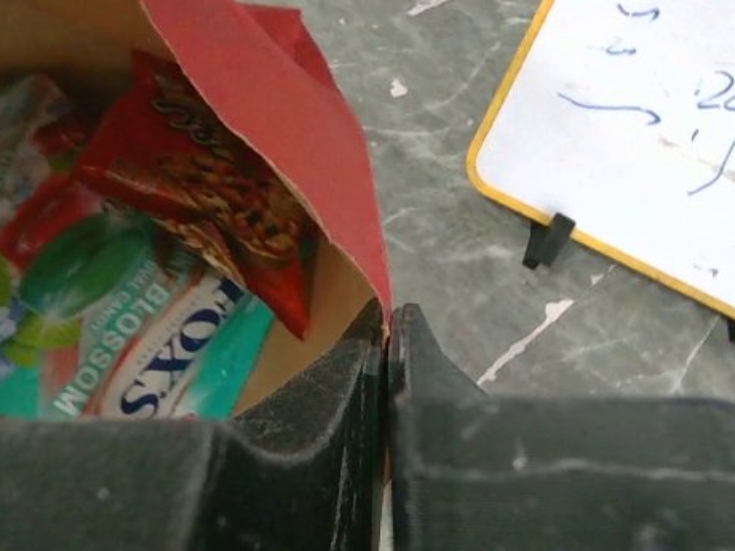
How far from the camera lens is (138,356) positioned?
27.4cm

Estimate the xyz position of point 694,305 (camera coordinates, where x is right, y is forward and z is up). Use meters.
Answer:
(0.215, 0.399, -0.020)

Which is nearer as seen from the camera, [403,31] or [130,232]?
[130,232]

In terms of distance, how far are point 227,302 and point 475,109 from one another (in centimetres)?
22.8

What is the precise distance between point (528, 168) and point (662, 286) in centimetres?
12.7

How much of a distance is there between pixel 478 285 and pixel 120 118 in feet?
0.715

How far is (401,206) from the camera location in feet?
1.276

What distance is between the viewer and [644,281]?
399 mm

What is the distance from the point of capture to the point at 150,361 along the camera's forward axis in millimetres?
276

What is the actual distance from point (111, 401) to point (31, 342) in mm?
39

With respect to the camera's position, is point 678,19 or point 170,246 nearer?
point 170,246

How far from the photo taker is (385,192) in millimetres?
391

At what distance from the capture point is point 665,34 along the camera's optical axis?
0.340 metres

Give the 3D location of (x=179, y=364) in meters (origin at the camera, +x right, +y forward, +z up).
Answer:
(-0.080, 0.279, -0.038)

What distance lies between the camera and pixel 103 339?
0.883 ft

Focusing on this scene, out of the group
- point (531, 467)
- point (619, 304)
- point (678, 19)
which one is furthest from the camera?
point (619, 304)

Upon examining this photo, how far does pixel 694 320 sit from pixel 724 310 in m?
0.026

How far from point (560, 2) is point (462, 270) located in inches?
6.53

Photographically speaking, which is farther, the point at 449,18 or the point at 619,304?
the point at 449,18

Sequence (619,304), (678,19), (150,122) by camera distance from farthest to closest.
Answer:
(619,304) > (678,19) > (150,122)

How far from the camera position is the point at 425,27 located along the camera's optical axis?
435 millimetres

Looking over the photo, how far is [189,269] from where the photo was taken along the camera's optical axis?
0.282 m

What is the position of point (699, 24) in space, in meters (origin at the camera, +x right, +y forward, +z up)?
(0.190, 0.337, 0.144)
